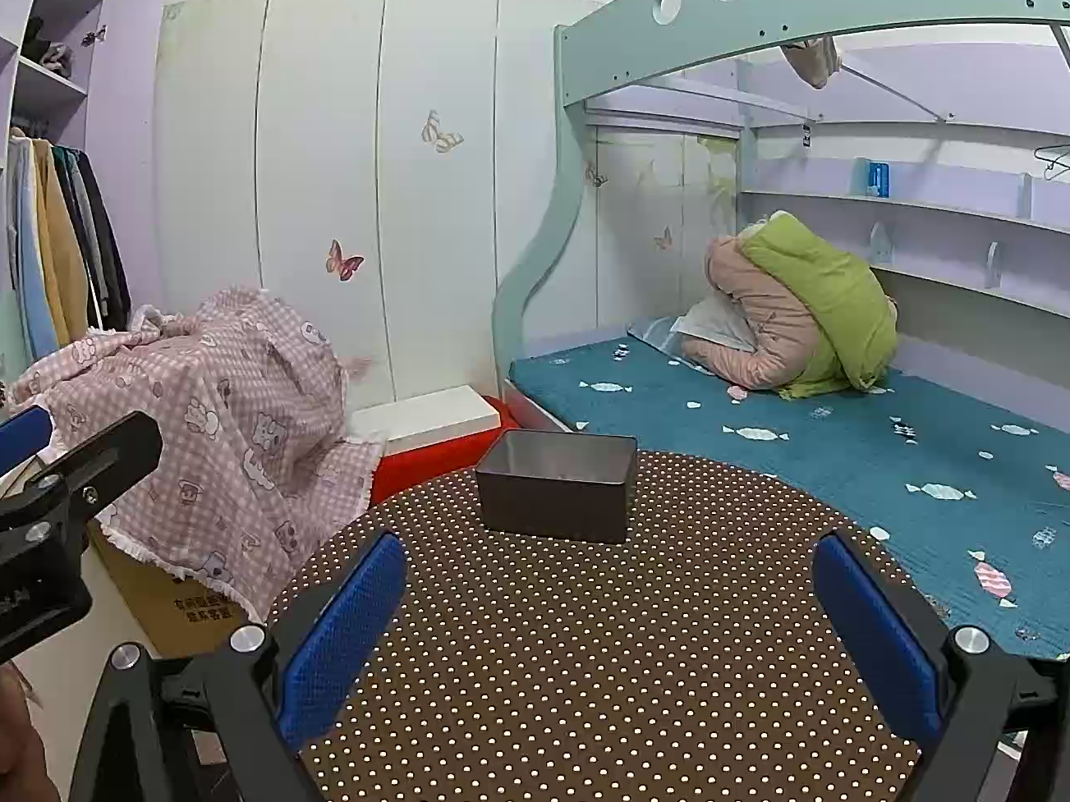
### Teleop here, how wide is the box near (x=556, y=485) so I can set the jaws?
5.8 inches

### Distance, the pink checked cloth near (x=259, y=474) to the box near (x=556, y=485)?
27.0 inches

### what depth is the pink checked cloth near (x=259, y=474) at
30.4 inches

